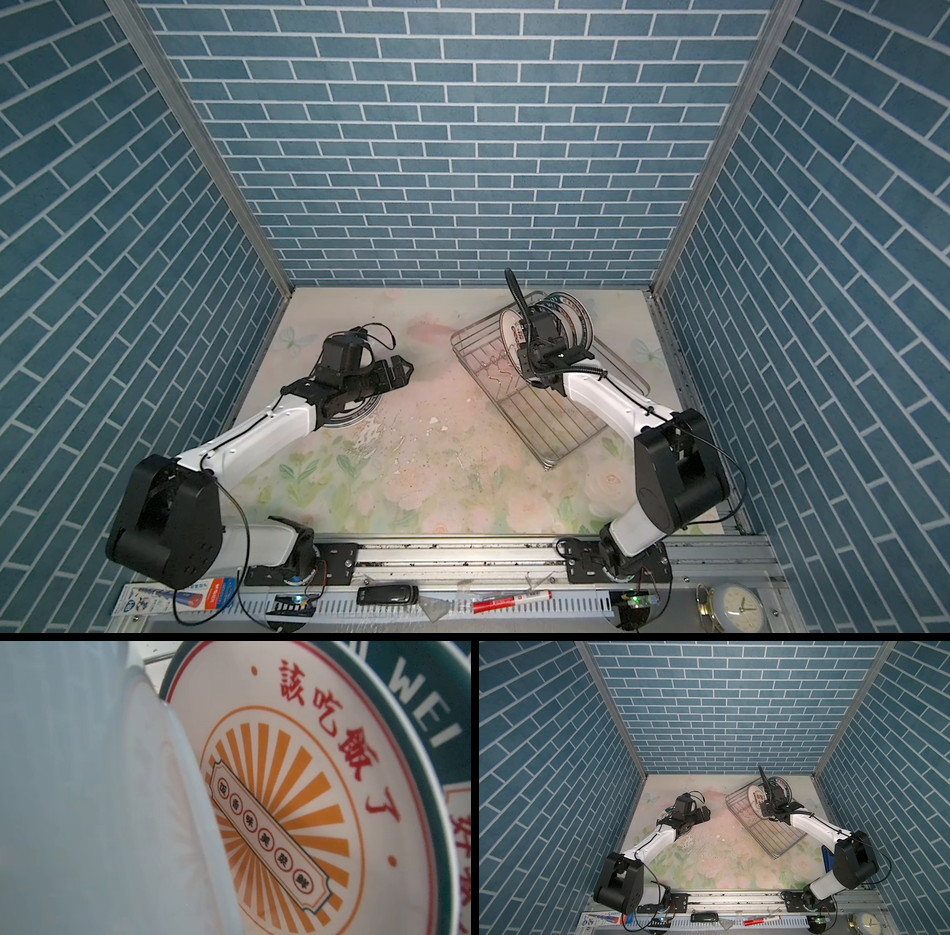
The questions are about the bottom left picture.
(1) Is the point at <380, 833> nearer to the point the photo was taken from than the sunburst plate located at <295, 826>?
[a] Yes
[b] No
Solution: [a]
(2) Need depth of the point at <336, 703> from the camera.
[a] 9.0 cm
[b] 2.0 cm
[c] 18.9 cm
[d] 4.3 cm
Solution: [a]
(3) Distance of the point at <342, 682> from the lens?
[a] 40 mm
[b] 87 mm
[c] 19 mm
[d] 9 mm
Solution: [b]
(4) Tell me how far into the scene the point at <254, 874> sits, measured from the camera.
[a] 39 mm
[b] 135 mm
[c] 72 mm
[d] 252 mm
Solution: [b]
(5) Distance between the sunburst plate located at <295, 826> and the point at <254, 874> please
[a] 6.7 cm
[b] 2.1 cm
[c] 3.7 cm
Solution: [c]
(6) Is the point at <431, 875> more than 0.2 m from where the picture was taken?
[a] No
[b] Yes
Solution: [a]
